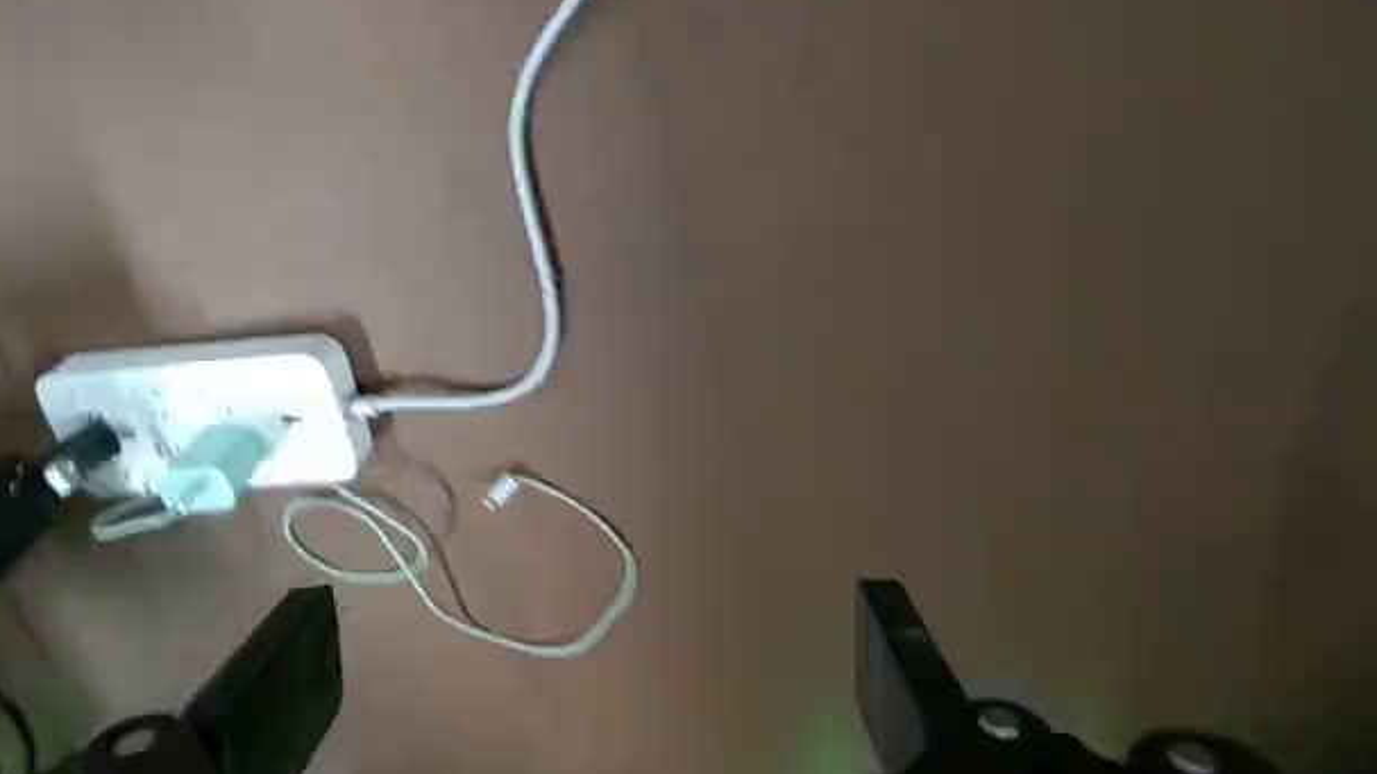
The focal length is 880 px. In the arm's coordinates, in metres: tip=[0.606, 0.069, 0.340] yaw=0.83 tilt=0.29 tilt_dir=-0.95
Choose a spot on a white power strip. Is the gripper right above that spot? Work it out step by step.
White power strip: at (159, 393)
Spot straight below the gripper: (678, 138)
Offset right in the image ≈ -0.300 m
Offset up in the image ≈ -0.146 m
Image right, in the arm's axes = (cos(yaw), sin(yaw)) = (cos(0.83), sin(0.83)) = (0.675, 0.738)
Image up, in the arm's axes = (-sin(yaw), cos(yaw)) = (-0.738, 0.675)
Move = offset right × image right + offset up × image up = -0.300 × (0.675, 0.738) + (-0.146) × (-0.738, 0.675) = (-0.095, -0.320) m
Target = tip + move = (0.606, 0.069) + (-0.095, -0.320) = (0.511, -0.251) m
Distance to move = √((-0.095)² + (-0.320)²) = 0.334 m
Lined up (within 0.02 m)? 0.334 ≥ 0.02, so no
